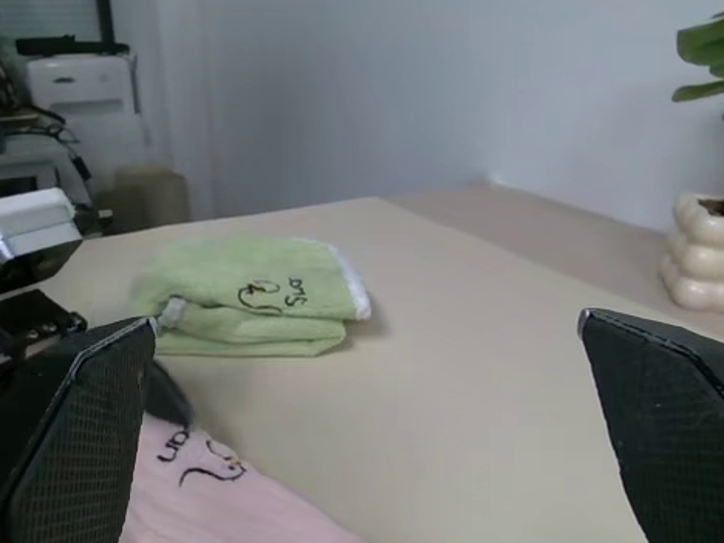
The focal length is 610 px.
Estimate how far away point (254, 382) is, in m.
0.404
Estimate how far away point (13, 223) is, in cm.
25.7
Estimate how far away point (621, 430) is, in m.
0.089
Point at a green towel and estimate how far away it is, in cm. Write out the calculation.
Position in the image: (226, 294)
Edge pixels: (135, 296), (367, 296)
Apparent size = 367 − 135 = 232 px
Real size ≈ 16.7 cm
Depth = focal length × real size / apparent size = 610 × 16.7 / 232 = 43.9 cm
